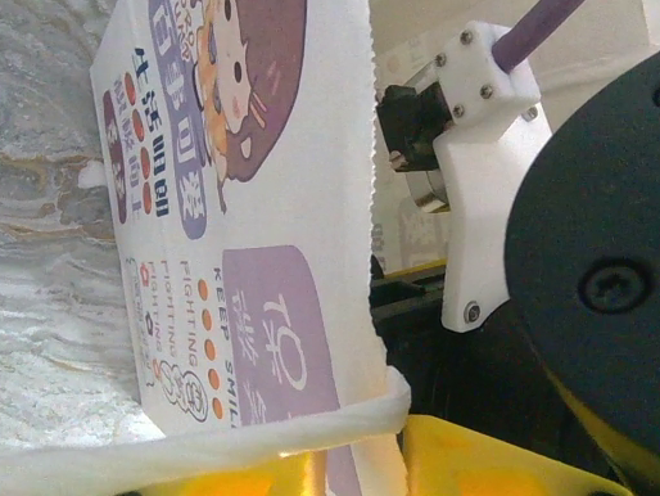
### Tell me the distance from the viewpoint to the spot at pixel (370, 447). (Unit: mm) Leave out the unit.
98

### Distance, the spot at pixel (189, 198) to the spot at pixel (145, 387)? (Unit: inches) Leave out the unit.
6.3

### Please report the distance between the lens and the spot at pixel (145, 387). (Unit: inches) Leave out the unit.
11.7

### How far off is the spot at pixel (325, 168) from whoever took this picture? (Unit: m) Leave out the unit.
0.103

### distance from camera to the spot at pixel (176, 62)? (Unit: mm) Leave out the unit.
178

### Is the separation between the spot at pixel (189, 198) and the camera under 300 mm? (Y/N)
Y.

